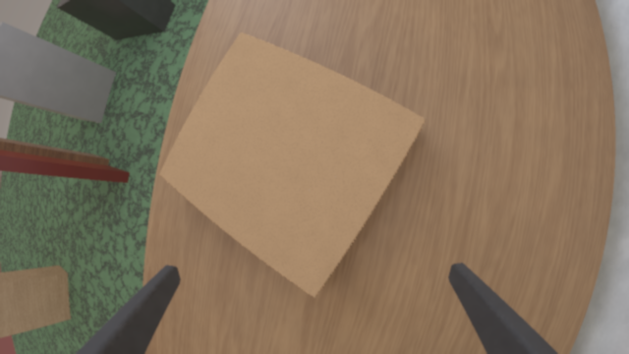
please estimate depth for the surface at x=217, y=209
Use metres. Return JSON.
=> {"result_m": 0.282}
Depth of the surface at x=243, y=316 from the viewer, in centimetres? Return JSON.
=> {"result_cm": 31.2}
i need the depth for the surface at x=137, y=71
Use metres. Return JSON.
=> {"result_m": 1.454}
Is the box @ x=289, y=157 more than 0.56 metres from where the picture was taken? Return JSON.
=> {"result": false}
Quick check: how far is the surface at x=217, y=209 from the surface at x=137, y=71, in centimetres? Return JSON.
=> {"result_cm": 168.9}
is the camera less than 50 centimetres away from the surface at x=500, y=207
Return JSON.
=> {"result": true}
